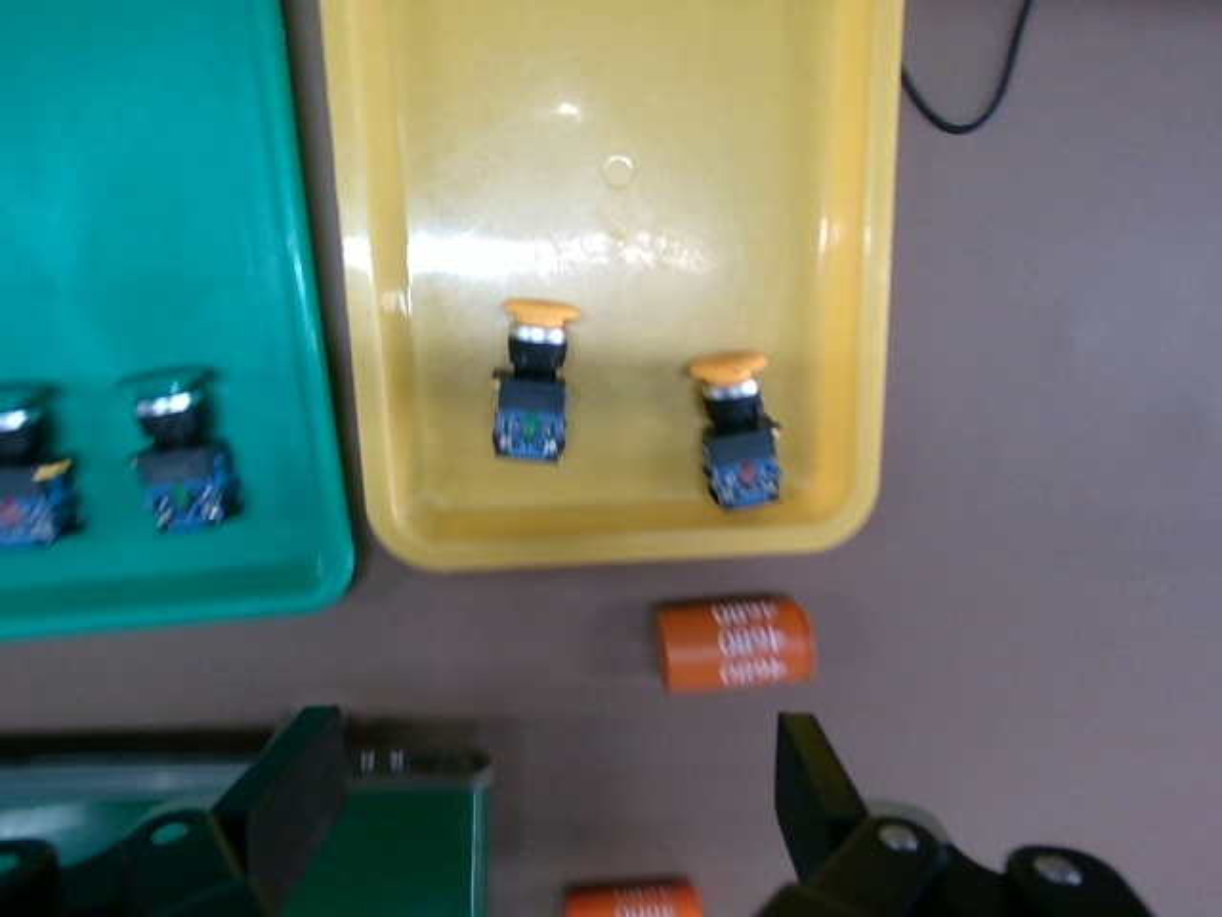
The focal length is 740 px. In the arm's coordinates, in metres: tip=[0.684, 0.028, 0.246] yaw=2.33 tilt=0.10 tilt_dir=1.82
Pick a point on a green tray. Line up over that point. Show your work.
Green tray: pixel (155, 234)
Spot straight below the gripper: (550, 497)
Gap right in the image ≈ -0.188 m
Gap up in the image ≈ 0.140 m
Image right, in the arm's axes = (cos(yaw), sin(yaw)) = (cos(2.33), sin(2.33)) = (-0.688, 0.725)
Image up, in the arm's axes = (-sin(yaw), cos(yaw)) = (-0.725, -0.688)
Move = gap right × image right + gap up × image up = -0.188 × (-0.688, 0.725) + 0.140 × (-0.725, -0.688) = (0.028, -0.233) m
Goal = tip + move = (0.684, 0.028) + (0.028, -0.233) = (0.712, -0.205) m
Distance to move = √(0.028² + (-0.233)²) = 0.235 m
Already lined up (within 0.02 m)? 0.235 ≥ 0.02, so no
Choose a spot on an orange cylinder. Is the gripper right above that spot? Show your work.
Orange cylinder: pixel (745, 640)
Spot straight below the gripper: (550, 497)
Gap right in the image ≈ 0.102 m
Gap up in the image ≈ -0.074 m
Image right, in the arm's axes = (cos(yaw), sin(yaw)) = (cos(2.33), sin(2.33)) = (-0.688, 0.725)
Image up, in the arm's axes = (-sin(yaw), cos(yaw)) = (-0.725, -0.688)
Move = gap right × image right + gap up × image up = 0.102 × (-0.688, 0.725) + (-0.074) × (-0.725, -0.688) = (-0.017, 0.125) m
Goal = tip + move = (0.684, 0.028) + (-0.017, 0.125) = (0.667, 0.153) m
Distance to move = √((-0.017)² + 0.125²) = 0.126 m
Lined up (within 0.02 m)? 0.126 ≥ 0.02, so no
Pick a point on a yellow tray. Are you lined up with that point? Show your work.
Yellow tray: pixel (673, 167)
Spot straight below the gripper: (550, 497)
Gap right in the image ≈ 0.067 m
Gap up in the image ≈ 0.171 m
Image right, in the arm's axes = (cos(yaw), sin(yaw)) = (cos(2.33), sin(2.33)) = (-0.688, 0.725)
Image up, in the arm's axes = (-sin(yaw), cos(yaw)) = (-0.725, -0.688)
Move = gap right × image right + gap up × image up = 0.067 × (-0.688, 0.725) + 0.171 × (-0.725, -0.688) = (-0.170, -0.069) m
Goal = tip + move = (0.684, 0.028) + (-0.170, -0.069) = (0.514, -0.041) m
Distance to move = √((-0.170)² + (-0.069)²) = 0.183 m
Lined up (within 0.02 m)? 0.183 ≥ 0.02, so no
